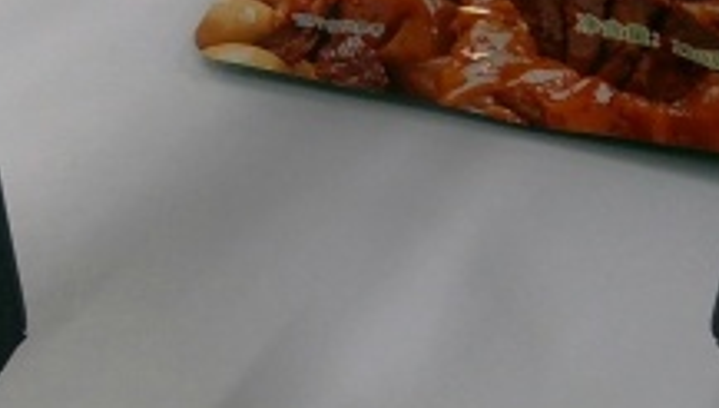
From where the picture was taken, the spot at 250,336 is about 14.9 centimeters away.
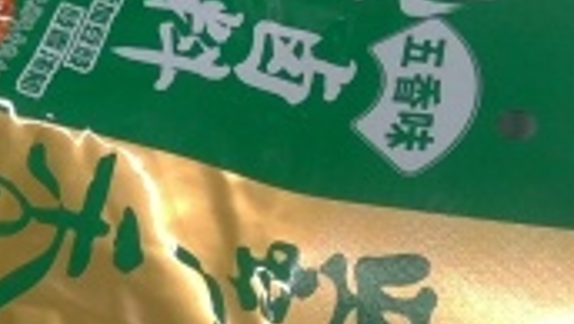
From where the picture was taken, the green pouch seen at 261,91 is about 15.7 centimeters away.
